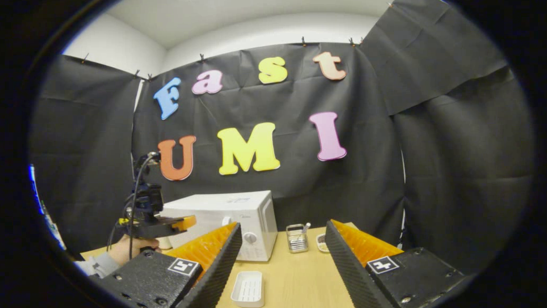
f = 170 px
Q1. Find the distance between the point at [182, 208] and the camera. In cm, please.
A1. 53.8 cm

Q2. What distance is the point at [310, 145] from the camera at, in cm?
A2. 90.7 cm

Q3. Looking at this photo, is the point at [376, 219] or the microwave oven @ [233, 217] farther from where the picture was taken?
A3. the point at [376, 219]

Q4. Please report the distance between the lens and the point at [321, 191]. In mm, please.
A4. 869 mm

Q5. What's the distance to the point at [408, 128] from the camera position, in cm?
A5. 68.9 cm

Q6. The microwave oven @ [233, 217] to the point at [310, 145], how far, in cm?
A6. 59.6 cm

